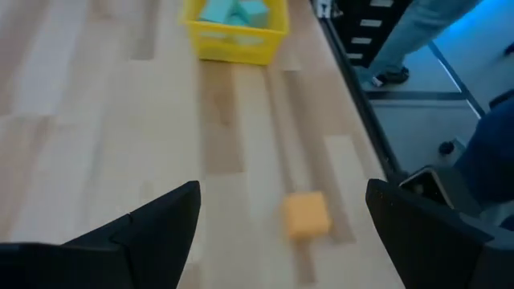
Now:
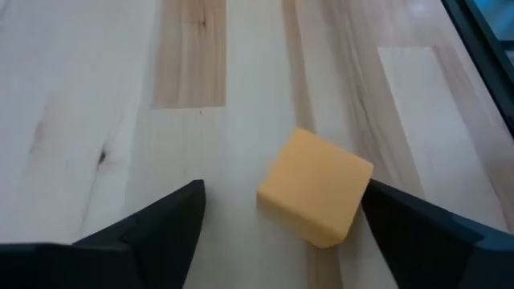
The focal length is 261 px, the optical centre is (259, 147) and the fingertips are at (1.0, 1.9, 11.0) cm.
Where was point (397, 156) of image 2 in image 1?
[333, 197]
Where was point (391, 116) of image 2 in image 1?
[330, 176]
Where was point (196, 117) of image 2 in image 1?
[231, 179]
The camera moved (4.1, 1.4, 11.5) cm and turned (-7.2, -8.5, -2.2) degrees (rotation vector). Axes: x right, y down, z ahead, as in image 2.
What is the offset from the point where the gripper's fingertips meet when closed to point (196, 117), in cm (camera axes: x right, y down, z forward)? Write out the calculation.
Match in image 1: (231, 179)
Lens distortion: small
With the camera's turn undone = (231, 179) rotated by (7.2, 8.5, 2.2) degrees = (269, 146)
Parallax in x = 269 − 196 = 73 px
Pixels from centre = 269 − 259 = 10 px
Depth = (focal length × move right − pixels from centre × move ahead) / parallax = (261 × 4.1 − 10 × 11.5) / 73 = (1070.1 − 115) / 73 = 955.1 / 73 = 13.1 cm
Right of the camera = (x − centre x) × depth / focal length = (196 − 259) × 13.1 / 261 = -3.2 cm
Down from the camera = (y − centre y) × depth / focal length = (117 − 147) × 13.1 / 261 = -1.5 cm
From the fingertips = (right, down, depth) − fingertips = (-3.2, -1.5, 13.1) − (1.0, 1.9, 11.0) = (-4.2, -3.4, 2.1) cm
Would the fingertips close on that exact spot? no
